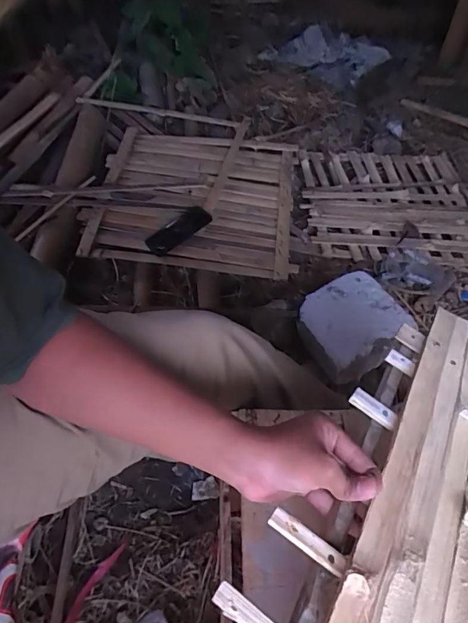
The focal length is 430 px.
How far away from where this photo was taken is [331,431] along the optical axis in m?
0.390

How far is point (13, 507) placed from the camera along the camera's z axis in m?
0.441

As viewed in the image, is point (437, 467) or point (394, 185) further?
point (394, 185)

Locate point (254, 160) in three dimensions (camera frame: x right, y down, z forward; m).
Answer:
(0.057, -0.413, 1.181)

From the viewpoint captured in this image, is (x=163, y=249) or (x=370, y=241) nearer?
(x=163, y=249)

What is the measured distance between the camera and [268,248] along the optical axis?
1.024m

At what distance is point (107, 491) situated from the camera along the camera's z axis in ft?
2.489

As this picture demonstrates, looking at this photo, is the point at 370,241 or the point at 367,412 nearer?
the point at 367,412

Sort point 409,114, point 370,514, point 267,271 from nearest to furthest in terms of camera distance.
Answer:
point 370,514, point 267,271, point 409,114

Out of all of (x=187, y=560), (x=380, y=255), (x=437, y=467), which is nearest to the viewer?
(x=437, y=467)

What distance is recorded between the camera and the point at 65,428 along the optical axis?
43.0cm

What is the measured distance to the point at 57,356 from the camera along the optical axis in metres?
0.385

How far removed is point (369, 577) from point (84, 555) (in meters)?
0.537

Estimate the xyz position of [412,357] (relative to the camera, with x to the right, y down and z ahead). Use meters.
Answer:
(0.201, 0.052, 0.485)

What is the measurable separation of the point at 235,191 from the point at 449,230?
608 millimetres

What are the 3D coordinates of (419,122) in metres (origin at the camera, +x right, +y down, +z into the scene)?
(0.691, -0.705, 1.614)

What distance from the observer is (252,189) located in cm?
112.5

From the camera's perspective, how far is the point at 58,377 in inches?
15.02

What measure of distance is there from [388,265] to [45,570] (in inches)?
38.14

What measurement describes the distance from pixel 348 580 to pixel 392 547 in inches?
2.05

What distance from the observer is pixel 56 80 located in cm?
120.8

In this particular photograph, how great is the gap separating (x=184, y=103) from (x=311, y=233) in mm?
638

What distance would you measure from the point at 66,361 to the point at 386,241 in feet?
3.168
